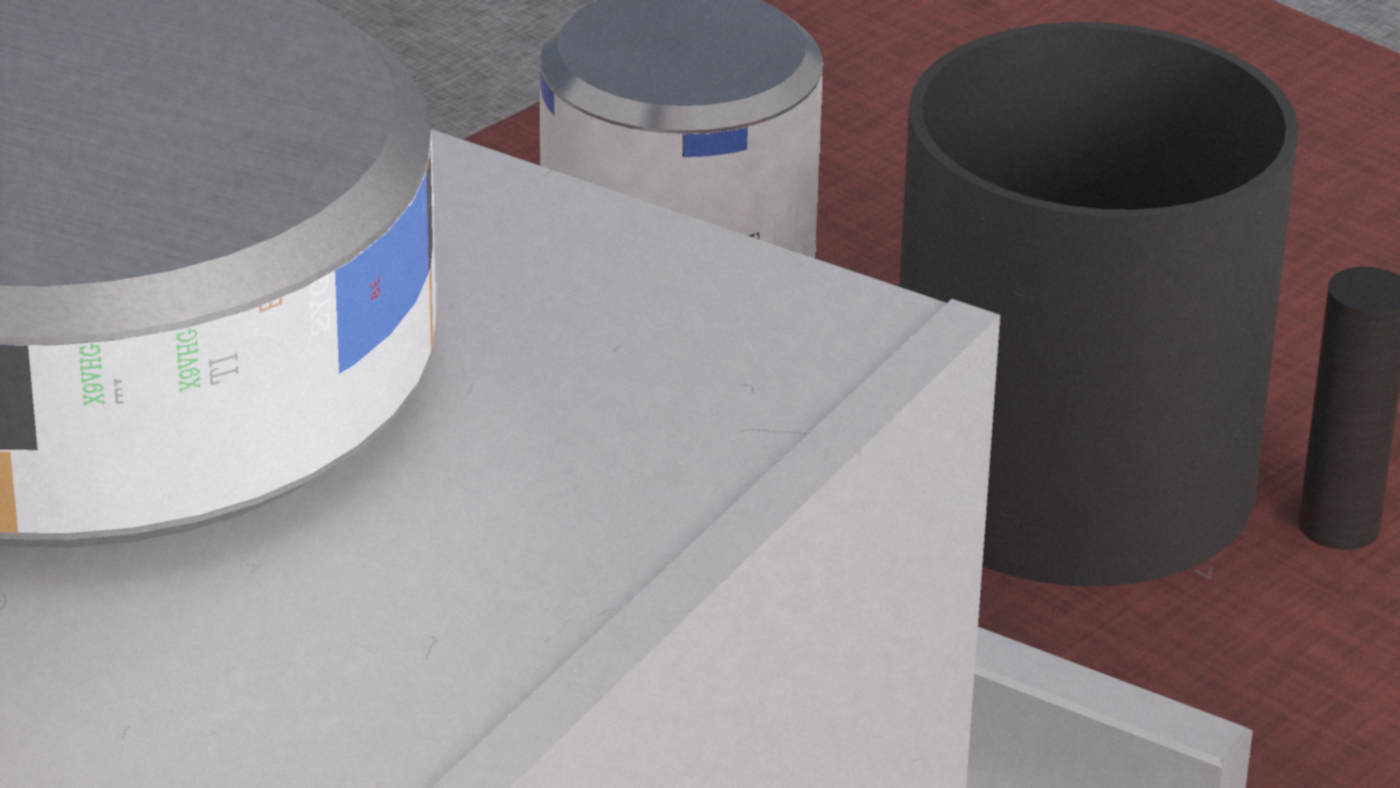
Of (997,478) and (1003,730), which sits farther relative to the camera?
(997,478)

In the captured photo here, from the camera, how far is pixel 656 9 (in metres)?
0.938

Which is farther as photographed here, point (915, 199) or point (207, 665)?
point (915, 199)

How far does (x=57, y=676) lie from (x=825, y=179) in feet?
2.286

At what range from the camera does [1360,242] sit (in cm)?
108.9

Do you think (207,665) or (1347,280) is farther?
(1347,280)

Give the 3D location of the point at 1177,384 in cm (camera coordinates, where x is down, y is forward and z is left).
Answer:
(-0.2, 92.7, -11.2)

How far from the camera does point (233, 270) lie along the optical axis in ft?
1.426

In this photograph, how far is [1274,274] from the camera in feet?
3.070

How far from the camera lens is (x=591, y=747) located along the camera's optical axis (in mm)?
428

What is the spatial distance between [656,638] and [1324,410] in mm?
540

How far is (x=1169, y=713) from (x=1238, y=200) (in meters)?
0.250

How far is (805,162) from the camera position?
3.031 feet

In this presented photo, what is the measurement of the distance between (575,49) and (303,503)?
1.554 feet

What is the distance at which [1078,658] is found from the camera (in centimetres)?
93.2

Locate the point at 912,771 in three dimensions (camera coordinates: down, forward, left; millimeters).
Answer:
(49, 515, -28)

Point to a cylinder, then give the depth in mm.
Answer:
(1353, 410), 947 mm

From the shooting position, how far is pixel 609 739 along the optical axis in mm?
432
